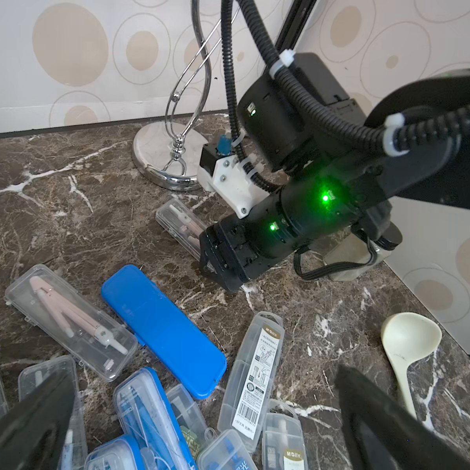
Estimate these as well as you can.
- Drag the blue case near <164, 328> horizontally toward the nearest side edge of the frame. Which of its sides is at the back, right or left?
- right
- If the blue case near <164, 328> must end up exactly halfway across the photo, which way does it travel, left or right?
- right
